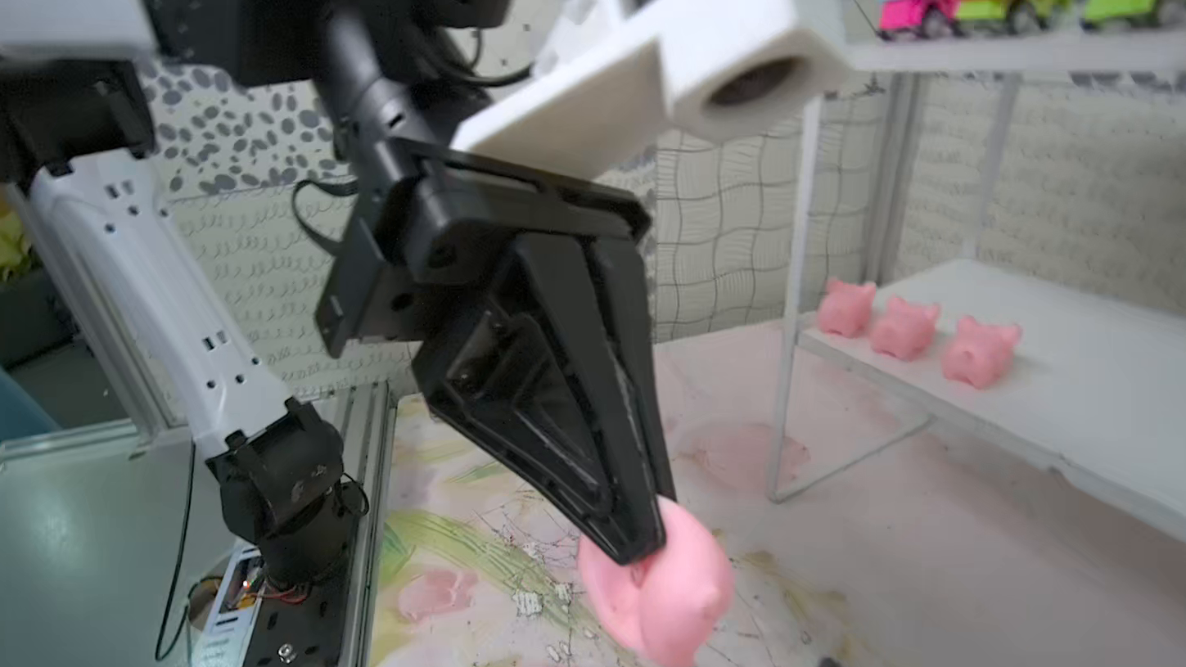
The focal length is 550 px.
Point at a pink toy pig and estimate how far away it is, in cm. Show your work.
Position in the image: (977, 358)
Opposite edges: (968, 383), (989, 325)
Size in pixels = √((989 - 968)² + (383 - 325)²) = 62 px
Physical size ≈ 3.5 cm
Depth = focal length × physical size / size in pixels = 550 × 3.5 / 62 = 31.0 cm
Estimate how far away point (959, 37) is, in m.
0.276
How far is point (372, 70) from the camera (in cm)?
18.1
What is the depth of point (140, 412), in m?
0.686
